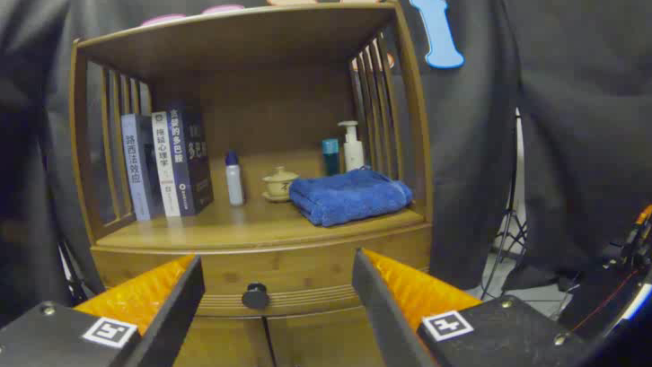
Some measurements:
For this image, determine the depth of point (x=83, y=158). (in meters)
Looking through the camera, point (x=83, y=158) is about 0.35 meters away.
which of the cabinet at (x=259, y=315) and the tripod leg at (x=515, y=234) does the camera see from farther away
In terms of distance to the camera, between the cabinet at (x=259, y=315) and the tripod leg at (x=515, y=234) the larger belongs to the tripod leg.
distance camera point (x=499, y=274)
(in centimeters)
Point (x=499, y=274) sits 133 centimeters from the camera.
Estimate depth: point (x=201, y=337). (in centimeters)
Point (x=201, y=337) is at a depth of 40 centimeters.
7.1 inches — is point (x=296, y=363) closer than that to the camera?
no
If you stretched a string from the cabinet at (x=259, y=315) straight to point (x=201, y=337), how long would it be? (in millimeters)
The distance of the cabinet at (x=259, y=315) from point (x=201, y=337) is about 123 millimeters.
